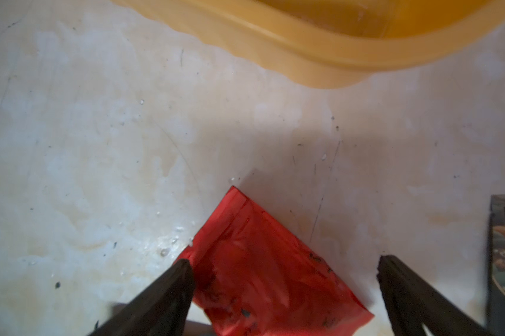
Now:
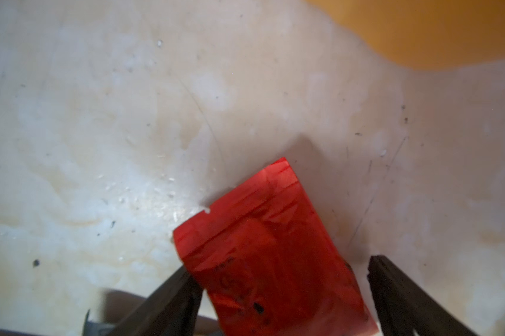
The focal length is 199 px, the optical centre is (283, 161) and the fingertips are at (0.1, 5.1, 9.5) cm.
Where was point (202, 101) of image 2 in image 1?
[176, 138]
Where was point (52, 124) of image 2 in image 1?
[69, 171]
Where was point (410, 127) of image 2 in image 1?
[342, 133]
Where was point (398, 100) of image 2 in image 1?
[327, 114]
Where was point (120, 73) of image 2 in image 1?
[116, 127]
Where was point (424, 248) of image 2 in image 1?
[379, 235]
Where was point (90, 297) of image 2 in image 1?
[99, 311]
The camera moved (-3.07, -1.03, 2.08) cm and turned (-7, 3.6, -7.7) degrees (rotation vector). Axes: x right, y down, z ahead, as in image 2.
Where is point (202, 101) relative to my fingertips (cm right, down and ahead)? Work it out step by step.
In image 1: (176, 138)
Lens distortion: small
Corrected for the turn = (176, 138) rotated by (7, -3.6, 7.7) degrees = (162, 96)
Shift in x = 162 - 202 = -40 px
Pixels from centre = 162 - 283 = -121 px
Depth = (focal length × move right - pixels from centre × move ahead) / shift = (199 × (-3.07) - (-121) × 2.08) / (-40) = (-610.93 - (-251.68)) / (-40) = -359.25 / (-40) = 9.0 cm
Right of the camera ≈ -3.6 cm
Down from the camera ≈ -2.5 cm
From the fingertips = (right, down, depth) - fingertips = (-3.6, -2.5, 9.0) - (0.1, 5.1, 9.5) = (-3.7, -7.6, -0.5) cm
Between the fingers? no
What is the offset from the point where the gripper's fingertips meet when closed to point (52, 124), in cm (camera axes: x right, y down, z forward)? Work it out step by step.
In image 1: (69, 171)
Lens distortion: small
Corrected for the turn = (69, 171) rotated by (7, -3.6, 7.7) degrees = (40, 114)
Shift in x = 40 - 52 = -12 px
Pixels from centre = 40 - 283 = -243 px
Depth = (focal length × move right - pixels from centre × move ahead) / shift = (199 × (-3.07) - (-243) × 2.08) / (-12) = (-610.93 - (-505.44)) / (-12) = -105.49 / (-12) = 8.8 cm
Right of the camera = (x - centre x) × depth / focal length = (52 - 283) × 8.8 / 199 = -10.2 cm
Down from the camera = (y - centre y) × depth / focal length = (124 - 161) × 8.8 / 199 = -1.6 cm
From the fingertips = (right, down, depth) - fingertips = (-10.2, -1.6, 8.8) - (0.1, 5.1, 9.5) = (-10.3, -6.7, -0.7) cm
Between the fingers? no
